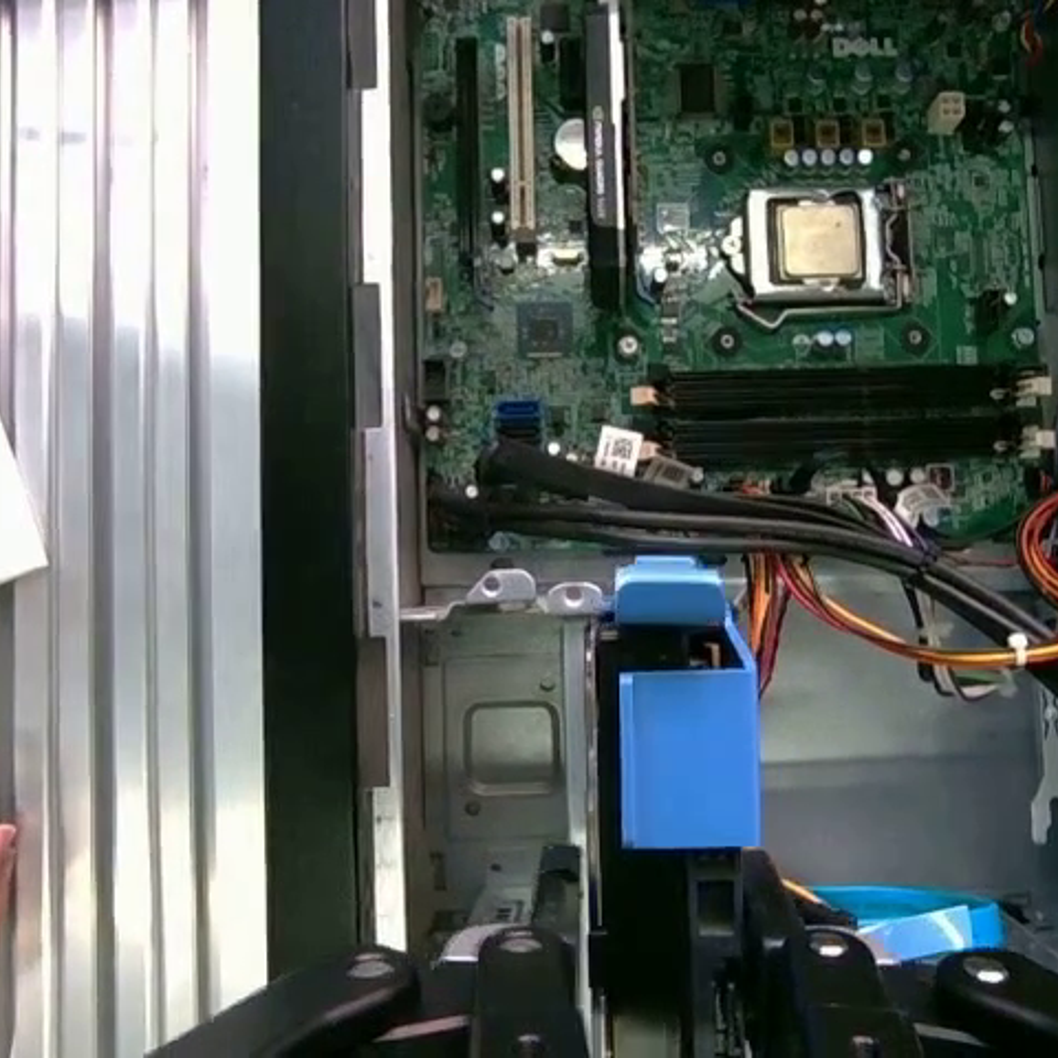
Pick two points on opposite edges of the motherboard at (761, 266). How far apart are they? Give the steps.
Real size ≈ 24.6 cm
Endpoints: (424, 266), (1037, 266)
Size in pixels = 1037 - 424 = 613 px
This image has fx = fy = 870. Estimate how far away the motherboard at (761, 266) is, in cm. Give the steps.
Depth = focal length × real size / size in pixels = 870 × 24.6 / 613 = 34.9 cm
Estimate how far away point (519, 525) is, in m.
0.28
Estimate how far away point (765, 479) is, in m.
0.34
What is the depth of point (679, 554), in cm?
26.8
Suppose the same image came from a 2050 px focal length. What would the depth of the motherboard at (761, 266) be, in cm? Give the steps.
Depth = focal length × real size / size in pixels = 2050 × 24.6 / 613 = 82.3 cm
